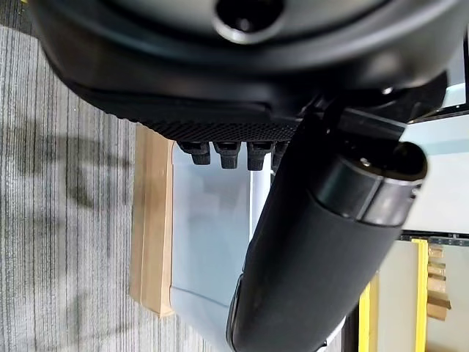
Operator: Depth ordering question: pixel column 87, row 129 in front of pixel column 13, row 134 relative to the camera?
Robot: No.
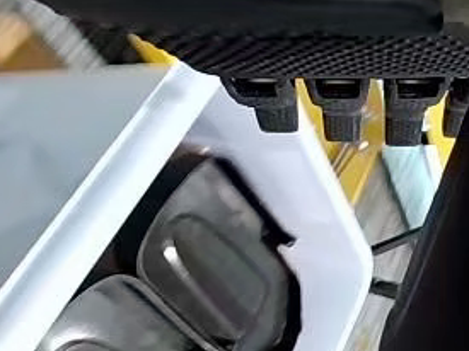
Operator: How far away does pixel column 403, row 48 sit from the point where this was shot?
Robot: About 8.3 cm.
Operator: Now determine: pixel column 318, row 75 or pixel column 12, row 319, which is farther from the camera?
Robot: Pixel column 12, row 319.
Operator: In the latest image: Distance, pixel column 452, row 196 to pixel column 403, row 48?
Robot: About 2.8 cm.
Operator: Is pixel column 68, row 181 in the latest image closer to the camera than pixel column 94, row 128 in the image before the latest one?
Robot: Yes.
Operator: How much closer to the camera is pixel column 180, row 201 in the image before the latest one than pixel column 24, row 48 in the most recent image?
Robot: 9.3 cm.
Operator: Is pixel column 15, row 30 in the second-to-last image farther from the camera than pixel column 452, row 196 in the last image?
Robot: Yes.
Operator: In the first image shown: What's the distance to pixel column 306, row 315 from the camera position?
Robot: About 7.4 cm.
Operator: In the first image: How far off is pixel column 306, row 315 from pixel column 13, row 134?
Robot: About 67.2 cm.
